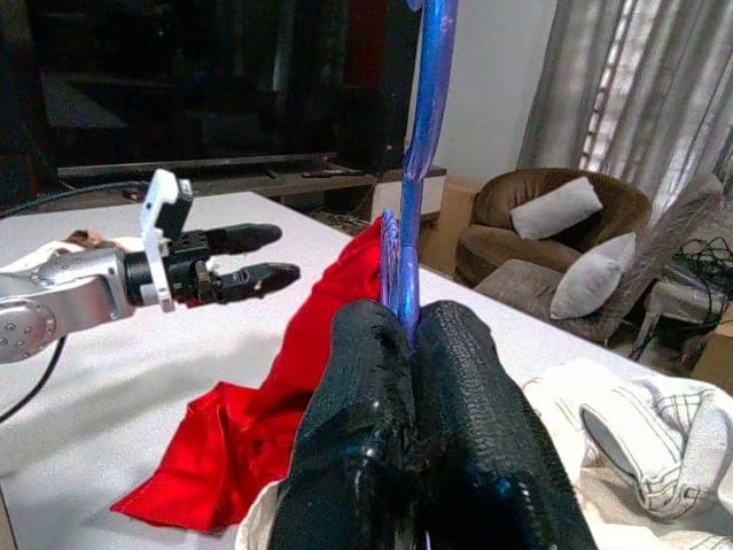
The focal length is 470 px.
closest to cam between the surface at <692, 514> and the surface at <562, 340>? Reply in plain English.

The surface at <692, 514> is closest.

Estimate depth: the surface at <657, 412>. Reply in plain English.

It's roughly 35.9 centimetres from the lens.

Compute the depth of the surface at <229, 523> in camera coordinates. Reply in plain English.

It's about 37.4 centimetres away.

What's the camera's distance to the surface at <209, 432>? Reply in plain English.

Its depth is about 41.3 centimetres.

